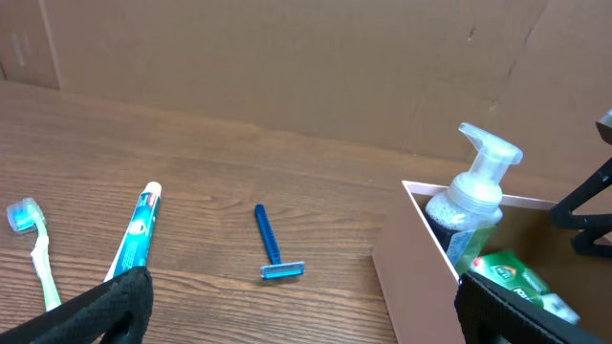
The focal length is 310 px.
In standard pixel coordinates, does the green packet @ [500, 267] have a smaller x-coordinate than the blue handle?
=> No
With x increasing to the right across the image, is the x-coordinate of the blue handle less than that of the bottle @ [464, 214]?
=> Yes
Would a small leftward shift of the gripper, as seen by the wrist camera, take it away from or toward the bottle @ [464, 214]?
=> Away from
